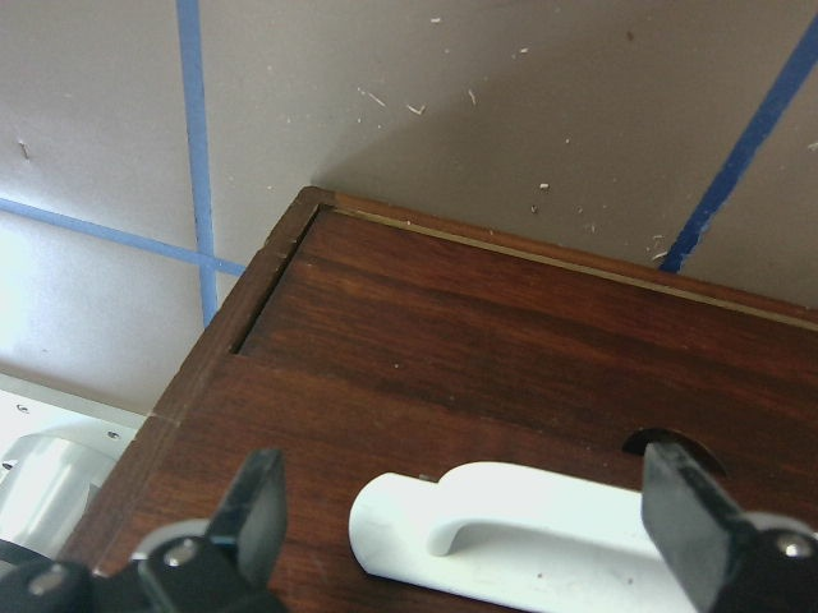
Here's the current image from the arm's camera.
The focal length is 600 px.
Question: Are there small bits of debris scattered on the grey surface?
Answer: Yes, there are.

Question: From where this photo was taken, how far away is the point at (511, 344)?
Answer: 24.0 centimeters

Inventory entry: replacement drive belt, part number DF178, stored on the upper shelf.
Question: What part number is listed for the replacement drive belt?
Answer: The part number listed is DF178.

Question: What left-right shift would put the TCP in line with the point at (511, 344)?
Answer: 2.4 centimeters right

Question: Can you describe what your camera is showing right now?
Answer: I see a dark reddish-brown wooden object with a white, handle-like piece over it, resting on a grey surface marked with blue lines, with my gripper's dark fingers at the bottom.

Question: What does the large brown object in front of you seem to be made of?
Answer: It seems to be made of wood.

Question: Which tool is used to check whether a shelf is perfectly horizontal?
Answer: A spirit level.

